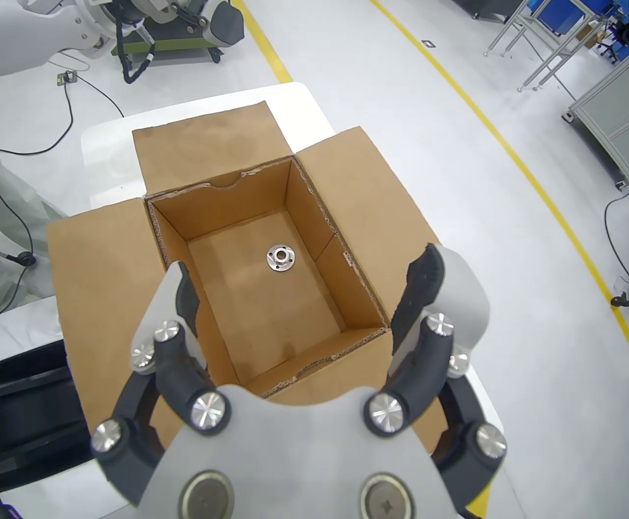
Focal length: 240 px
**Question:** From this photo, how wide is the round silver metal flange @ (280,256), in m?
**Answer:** 0.057 metres

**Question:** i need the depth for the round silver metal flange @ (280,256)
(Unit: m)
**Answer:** 0.474 metres

